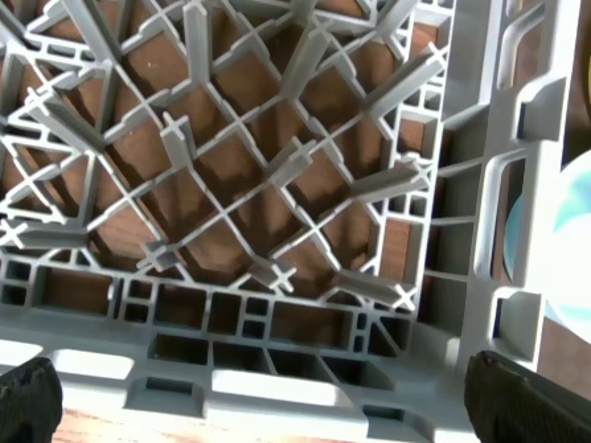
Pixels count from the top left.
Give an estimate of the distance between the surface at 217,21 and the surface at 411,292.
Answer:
19.7 cm
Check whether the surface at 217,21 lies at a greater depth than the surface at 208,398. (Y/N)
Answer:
Y
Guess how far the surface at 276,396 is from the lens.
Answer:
19.3 cm
